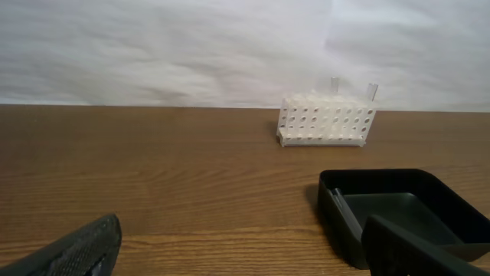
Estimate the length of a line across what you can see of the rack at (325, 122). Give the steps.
True span ≈ 18.5 cm
Opposite edges: (279, 112), (375, 112)
Span in pixels = 375 - 279 = 96 px
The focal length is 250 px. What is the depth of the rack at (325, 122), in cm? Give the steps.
Distance = focal length * true span / span in pixels = 250 * 18.5 / 96 = 48.2 cm
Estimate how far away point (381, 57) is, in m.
0.62
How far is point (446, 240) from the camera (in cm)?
31.6
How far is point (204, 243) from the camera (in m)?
0.29
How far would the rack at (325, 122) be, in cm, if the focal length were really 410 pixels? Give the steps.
Distance = focal length * true span / span in pixels = 410 * 18.5 / 96 = 79.0 cm
